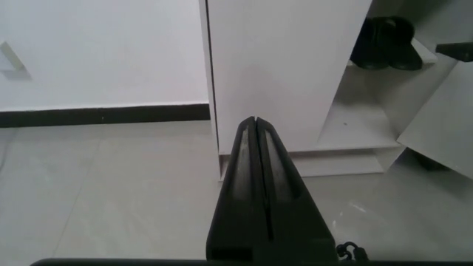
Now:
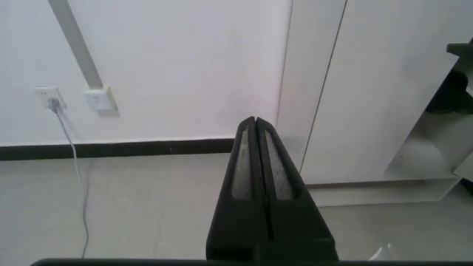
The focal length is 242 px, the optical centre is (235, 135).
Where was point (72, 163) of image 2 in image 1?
out of view
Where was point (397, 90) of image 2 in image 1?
[305, 33]
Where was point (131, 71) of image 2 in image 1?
[26, 23]
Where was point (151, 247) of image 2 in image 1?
[62, 221]
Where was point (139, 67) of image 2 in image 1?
[34, 18]
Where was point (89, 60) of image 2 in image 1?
out of view
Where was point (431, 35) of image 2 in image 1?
out of view
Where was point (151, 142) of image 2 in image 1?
[75, 110]
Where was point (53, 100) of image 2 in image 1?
out of view
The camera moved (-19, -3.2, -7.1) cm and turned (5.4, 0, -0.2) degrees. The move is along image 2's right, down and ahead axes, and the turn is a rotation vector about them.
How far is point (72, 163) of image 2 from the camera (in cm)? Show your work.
Match in image 1: out of view, so can't triangulate
Estimated depth ~ 77.2 cm
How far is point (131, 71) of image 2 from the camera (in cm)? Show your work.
Match in image 1: (26, 23)
Lens distortion: small
Without the rotation = (26, 23) rotated by (-5.4, 0, 0.2) degrees = (34, 49)
Shift in x = 34 - 131 = -97 px
Pixels from centre = 34 - 235 = -201 px
Depth = (focal length * move right - pixels from centre * move ahead) / shift = (242 * (-19) - (-201) * (-7.1)) / (-97) = (-4598 - 1427.1) / (-97) = -6025.1 / (-97) = 62.1 cm
